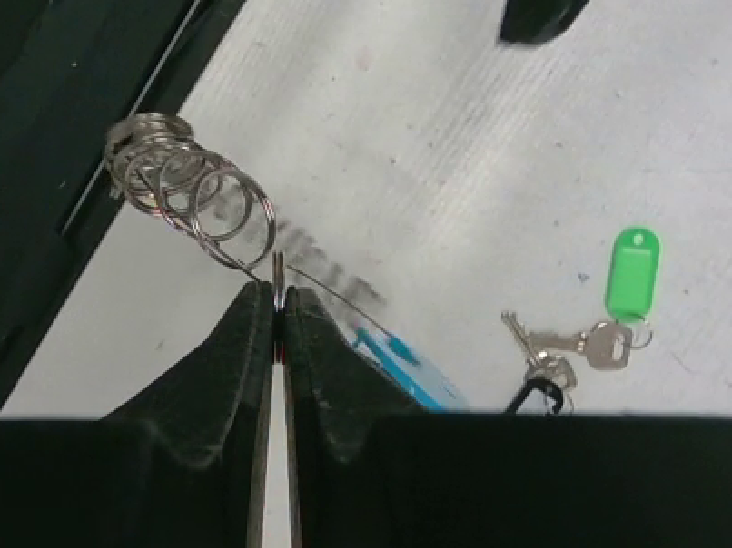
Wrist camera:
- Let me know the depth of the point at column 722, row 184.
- 372 millimetres
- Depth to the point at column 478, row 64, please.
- 359 millimetres
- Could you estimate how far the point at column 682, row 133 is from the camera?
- 367 millimetres
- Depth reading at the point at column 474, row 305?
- 382 millimetres
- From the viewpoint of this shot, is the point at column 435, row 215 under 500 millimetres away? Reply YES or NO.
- YES
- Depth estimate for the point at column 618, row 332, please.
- 384 millimetres
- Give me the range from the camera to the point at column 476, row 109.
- 363 millimetres
